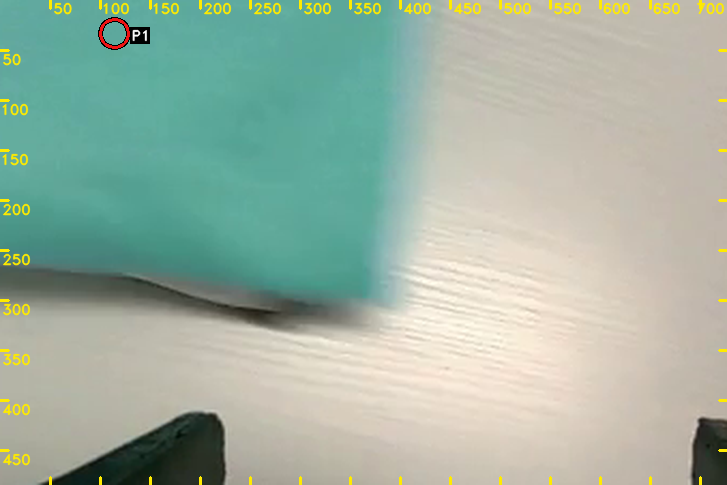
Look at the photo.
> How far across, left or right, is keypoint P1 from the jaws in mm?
left 123
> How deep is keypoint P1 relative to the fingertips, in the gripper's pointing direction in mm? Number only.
182
